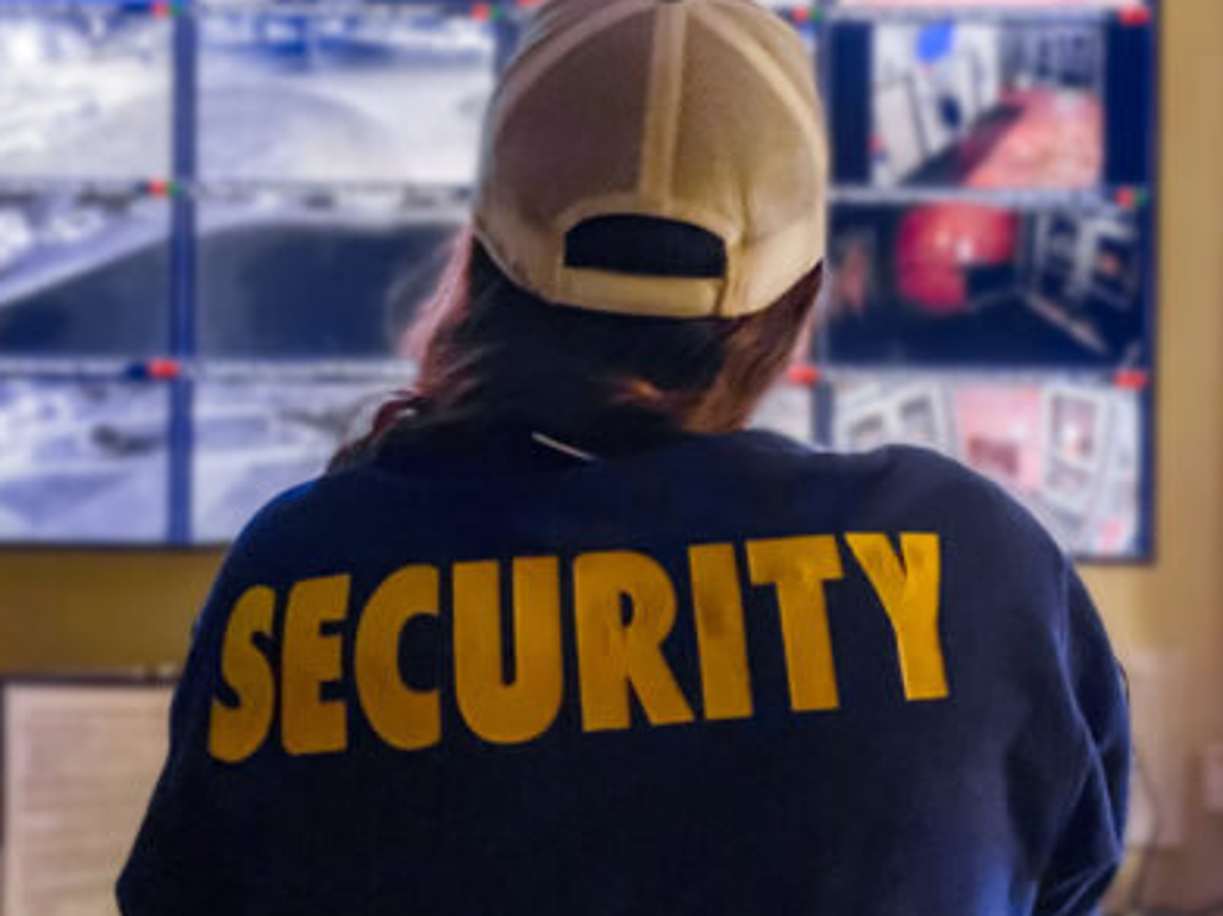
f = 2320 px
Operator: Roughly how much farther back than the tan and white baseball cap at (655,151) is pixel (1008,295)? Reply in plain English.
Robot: Along the viewing axis, pixel (1008,295) lies beyond the tan and white baseball cap at (655,151) by 0.82 m.
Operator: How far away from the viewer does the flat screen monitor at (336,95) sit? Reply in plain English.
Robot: The distance from the camera to the flat screen monitor at (336,95) is 2.07 m.
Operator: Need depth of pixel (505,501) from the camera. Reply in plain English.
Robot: The distance between the camera and pixel (505,501) comes out to 1.24 m.
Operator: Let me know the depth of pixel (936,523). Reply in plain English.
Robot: Looking through the camera, pixel (936,523) is about 1.25 m away.
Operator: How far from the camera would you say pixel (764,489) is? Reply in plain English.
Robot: The range from the camera to pixel (764,489) is 1.25 m.
